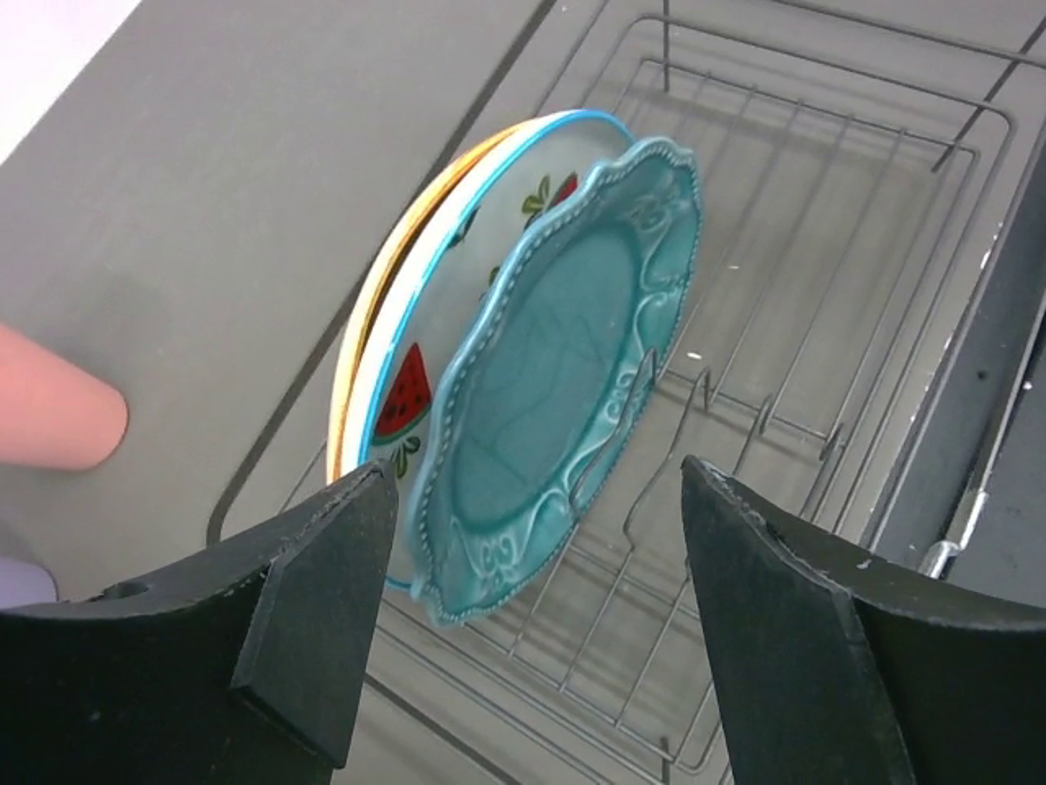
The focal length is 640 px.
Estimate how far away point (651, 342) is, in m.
0.326
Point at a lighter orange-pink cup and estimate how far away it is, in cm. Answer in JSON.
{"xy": [62, 417], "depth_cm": 37.3}
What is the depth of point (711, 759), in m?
0.304
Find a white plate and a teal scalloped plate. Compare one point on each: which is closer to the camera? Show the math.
White plate: at (540, 164), depth ~ 20.4 cm
Teal scalloped plate: at (531, 401), depth ~ 27.2 cm
Comparison: 20.4 < 27.2
Answer: white plate
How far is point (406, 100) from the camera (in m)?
0.473
